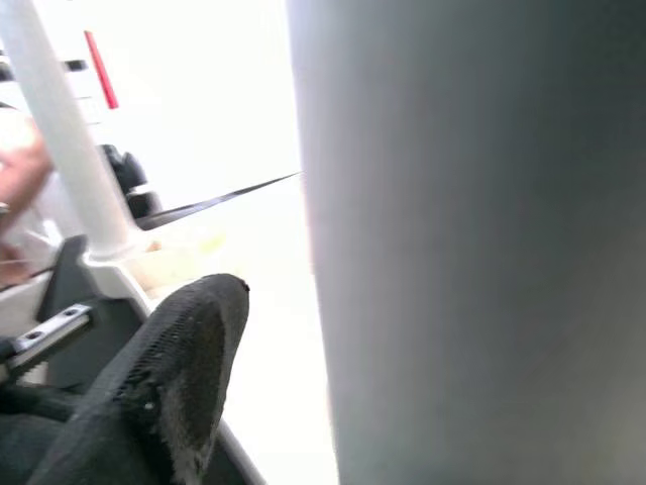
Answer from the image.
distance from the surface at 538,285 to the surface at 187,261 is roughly 34.3 cm
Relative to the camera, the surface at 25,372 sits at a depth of 17.2 cm.
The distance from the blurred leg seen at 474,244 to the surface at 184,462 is 5.5 cm.
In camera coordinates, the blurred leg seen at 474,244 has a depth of 4.7 cm.
